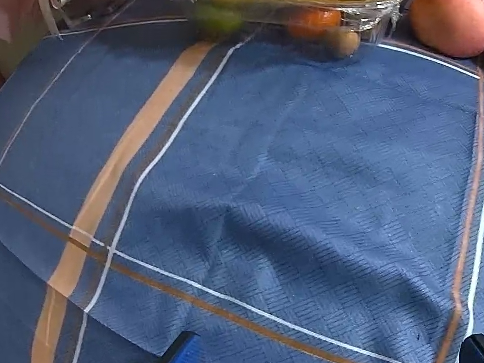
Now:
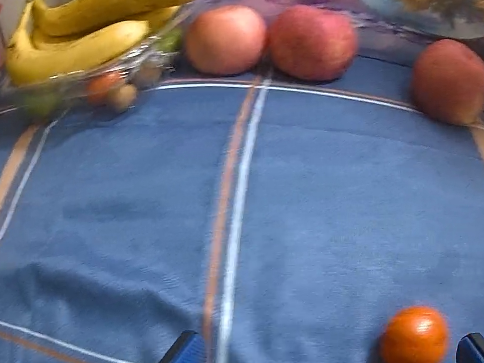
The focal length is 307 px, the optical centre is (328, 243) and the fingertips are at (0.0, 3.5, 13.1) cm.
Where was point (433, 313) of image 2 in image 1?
out of view
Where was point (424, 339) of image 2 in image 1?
out of view
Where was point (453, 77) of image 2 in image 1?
out of view
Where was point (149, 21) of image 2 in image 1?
out of view
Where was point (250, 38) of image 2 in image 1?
out of view
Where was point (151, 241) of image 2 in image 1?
[395, 216]
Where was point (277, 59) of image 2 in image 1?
out of view
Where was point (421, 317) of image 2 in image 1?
out of view
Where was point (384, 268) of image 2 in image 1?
out of view
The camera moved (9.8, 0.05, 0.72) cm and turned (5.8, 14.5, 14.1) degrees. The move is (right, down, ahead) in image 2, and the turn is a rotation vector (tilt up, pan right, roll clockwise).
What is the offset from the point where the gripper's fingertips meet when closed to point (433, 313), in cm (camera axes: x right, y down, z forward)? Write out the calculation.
In image 1: out of view, so can't triangulate
Depth: about 14.7 cm
Right of the camera: about 5.3 cm
Down from the camera: about 3.6 cm
From the fingertips = (right, down, depth) - fingertips = (5.3, 3.6, 14.7) - (0.0, 3.5, 13.1) = (5.3, 0.1, 1.6) cm
Is that point where the fingertips would close? no
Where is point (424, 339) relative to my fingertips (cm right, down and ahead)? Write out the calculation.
In image 1: out of view, so can't triangulate
Depth: about 13.7 cm
Right of the camera: about 4.6 cm
Down from the camera: about 4.6 cm
From the fingertips = (right, down, depth) - fingertips = (4.6, 4.6, 13.7) - (0.0, 3.5, 13.1) = (4.6, 1.1, 0.6) cm
Is that point where the fingertips would close? maybe
